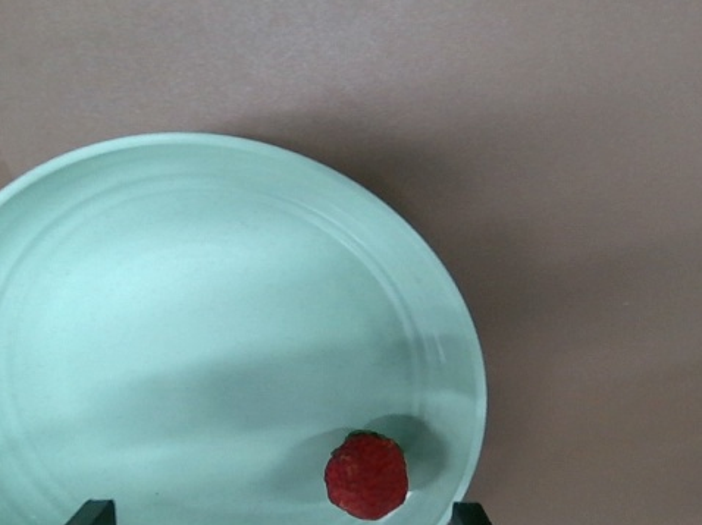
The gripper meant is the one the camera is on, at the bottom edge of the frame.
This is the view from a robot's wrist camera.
From the fingertips, the distance to the plate at pixel (171, 323) comes to 85 mm.
